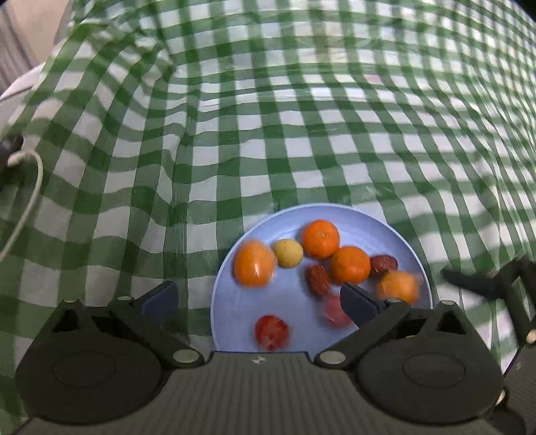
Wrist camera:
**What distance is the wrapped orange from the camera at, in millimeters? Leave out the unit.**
206

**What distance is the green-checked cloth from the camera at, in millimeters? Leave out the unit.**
321

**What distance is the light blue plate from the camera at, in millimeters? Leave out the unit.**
214

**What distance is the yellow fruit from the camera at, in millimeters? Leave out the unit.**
220

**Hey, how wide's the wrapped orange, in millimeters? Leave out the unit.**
38

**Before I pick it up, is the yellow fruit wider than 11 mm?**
yes

